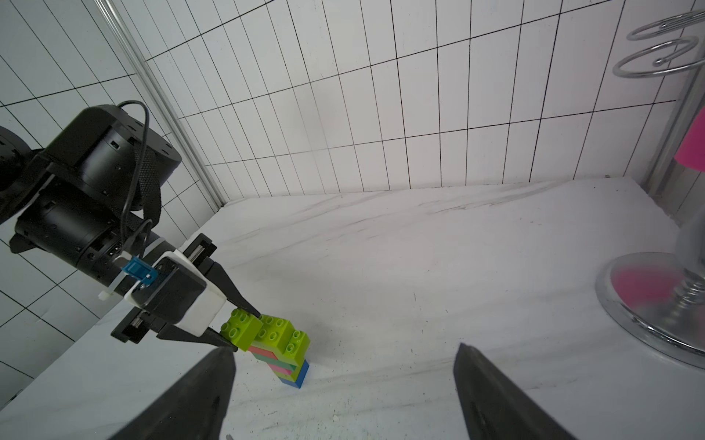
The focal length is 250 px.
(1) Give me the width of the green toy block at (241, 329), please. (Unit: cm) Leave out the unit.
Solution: 3.6
